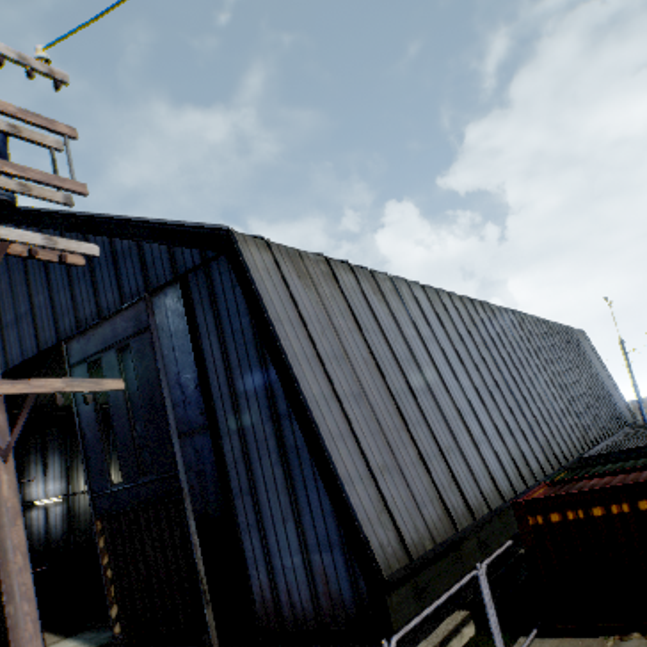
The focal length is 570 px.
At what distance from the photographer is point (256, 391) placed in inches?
596

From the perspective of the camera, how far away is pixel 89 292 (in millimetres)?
19721

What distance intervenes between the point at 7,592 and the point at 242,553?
1136 centimetres

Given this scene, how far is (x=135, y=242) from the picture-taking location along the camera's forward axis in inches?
725

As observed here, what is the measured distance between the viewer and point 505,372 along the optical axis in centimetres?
2762

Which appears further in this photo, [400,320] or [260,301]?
[400,320]

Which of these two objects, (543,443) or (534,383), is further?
(534,383)

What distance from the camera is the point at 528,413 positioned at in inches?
1060

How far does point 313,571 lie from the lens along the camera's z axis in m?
13.7

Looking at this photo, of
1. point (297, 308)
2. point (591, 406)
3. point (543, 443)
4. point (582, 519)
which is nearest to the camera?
point (582, 519)

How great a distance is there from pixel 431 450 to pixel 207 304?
8.04m

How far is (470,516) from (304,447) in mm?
6360

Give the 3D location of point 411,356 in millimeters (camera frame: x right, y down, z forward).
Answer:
(3170, 1264, 20072)

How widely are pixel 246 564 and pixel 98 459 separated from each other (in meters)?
6.85

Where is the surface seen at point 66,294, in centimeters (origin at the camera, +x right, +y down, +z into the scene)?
(-889, -89, 2052)

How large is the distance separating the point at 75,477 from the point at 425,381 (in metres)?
25.1

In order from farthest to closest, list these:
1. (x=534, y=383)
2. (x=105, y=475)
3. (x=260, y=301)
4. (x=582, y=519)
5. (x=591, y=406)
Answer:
(x=591, y=406) → (x=534, y=383) → (x=105, y=475) → (x=260, y=301) → (x=582, y=519)

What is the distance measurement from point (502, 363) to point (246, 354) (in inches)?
659

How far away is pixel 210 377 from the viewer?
16.2m

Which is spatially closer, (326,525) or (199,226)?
(326,525)

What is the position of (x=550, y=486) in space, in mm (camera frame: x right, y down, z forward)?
(5871, 4243, 14051)

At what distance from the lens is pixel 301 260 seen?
17757 millimetres

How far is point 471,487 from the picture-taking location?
17980 mm
